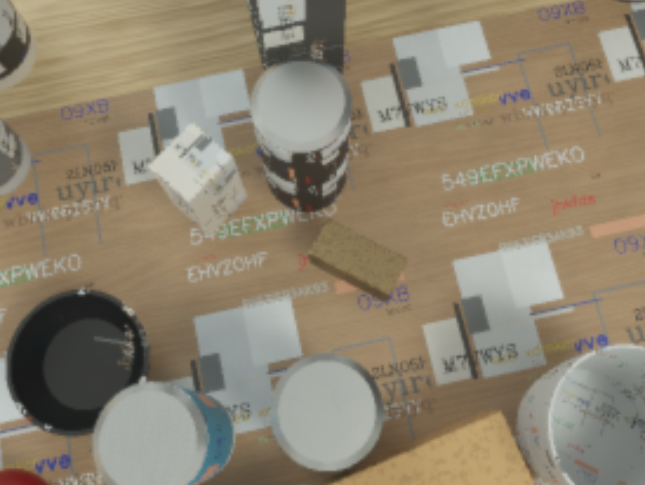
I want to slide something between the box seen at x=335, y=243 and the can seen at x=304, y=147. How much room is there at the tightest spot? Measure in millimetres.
13 mm
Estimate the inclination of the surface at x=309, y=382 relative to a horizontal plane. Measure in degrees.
1°
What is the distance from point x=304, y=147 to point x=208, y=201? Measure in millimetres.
92 mm
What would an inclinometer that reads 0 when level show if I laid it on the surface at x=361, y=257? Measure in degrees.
0°
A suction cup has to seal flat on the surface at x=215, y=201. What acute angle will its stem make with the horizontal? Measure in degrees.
0°
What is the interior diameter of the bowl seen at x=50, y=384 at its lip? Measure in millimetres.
80 mm
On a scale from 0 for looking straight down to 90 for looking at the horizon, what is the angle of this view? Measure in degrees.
12°
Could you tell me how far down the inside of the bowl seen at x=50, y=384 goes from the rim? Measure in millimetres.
23 mm
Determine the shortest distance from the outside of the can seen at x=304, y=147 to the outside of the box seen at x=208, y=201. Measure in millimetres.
16 mm
